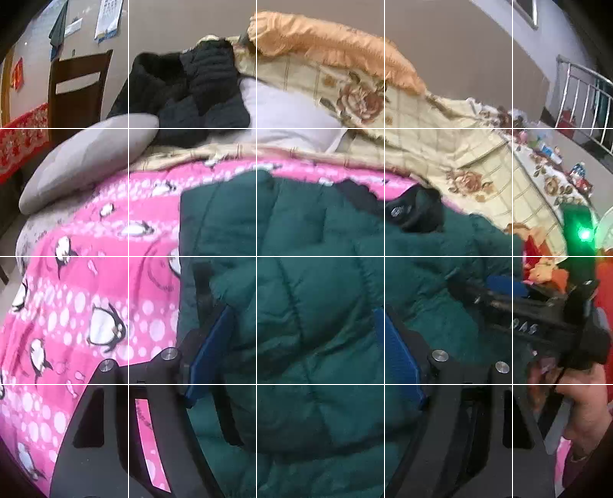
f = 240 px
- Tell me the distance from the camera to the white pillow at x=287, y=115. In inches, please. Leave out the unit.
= 23.1
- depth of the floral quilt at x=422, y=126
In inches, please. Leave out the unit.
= 30.2
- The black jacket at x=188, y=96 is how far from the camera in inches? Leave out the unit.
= 19.5
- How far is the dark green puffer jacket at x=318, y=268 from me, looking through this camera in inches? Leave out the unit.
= 5.5
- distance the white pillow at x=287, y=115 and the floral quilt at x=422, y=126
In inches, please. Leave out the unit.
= 22.1
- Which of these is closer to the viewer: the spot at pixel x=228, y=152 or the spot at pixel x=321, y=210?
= spot at pixel x=321, y=210
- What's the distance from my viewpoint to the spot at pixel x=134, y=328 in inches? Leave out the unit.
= 7.0
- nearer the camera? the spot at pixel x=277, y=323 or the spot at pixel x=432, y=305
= spot at pixel x=277, y=323
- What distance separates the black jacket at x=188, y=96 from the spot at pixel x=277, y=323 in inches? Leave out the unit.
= 26.5
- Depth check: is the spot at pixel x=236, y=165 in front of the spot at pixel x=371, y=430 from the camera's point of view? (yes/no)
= No.
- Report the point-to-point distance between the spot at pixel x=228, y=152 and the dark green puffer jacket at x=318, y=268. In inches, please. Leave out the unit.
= 15.2
